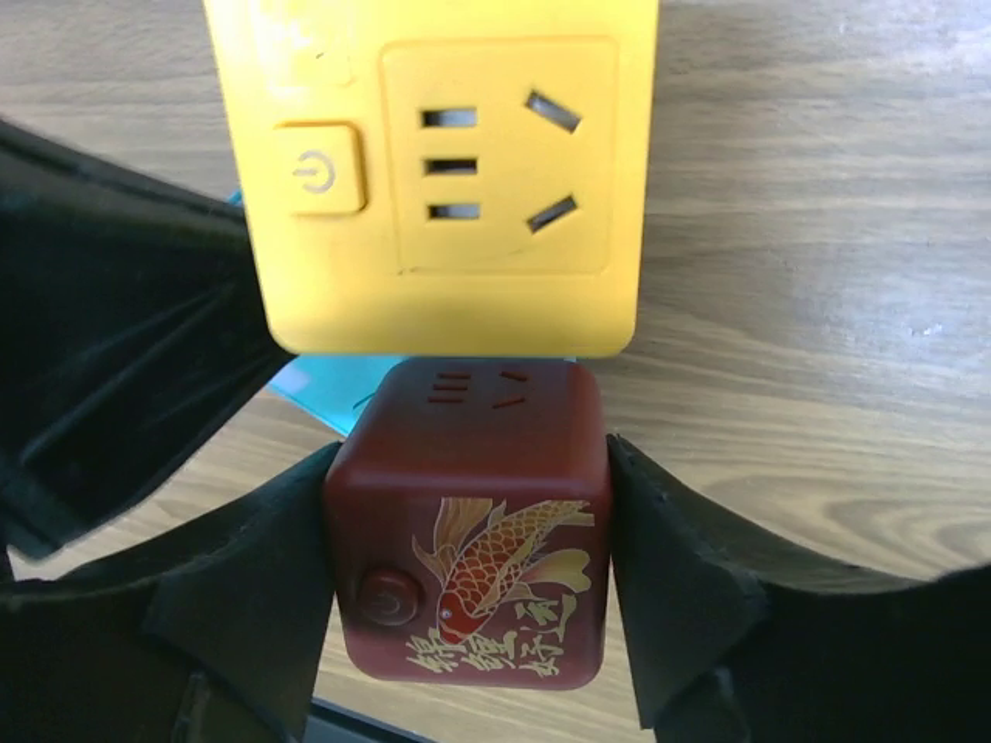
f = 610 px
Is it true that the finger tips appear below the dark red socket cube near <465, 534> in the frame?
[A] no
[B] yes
A
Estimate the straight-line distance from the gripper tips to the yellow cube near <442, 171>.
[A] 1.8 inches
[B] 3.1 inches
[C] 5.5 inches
B
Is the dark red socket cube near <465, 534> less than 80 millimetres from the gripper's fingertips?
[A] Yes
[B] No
A
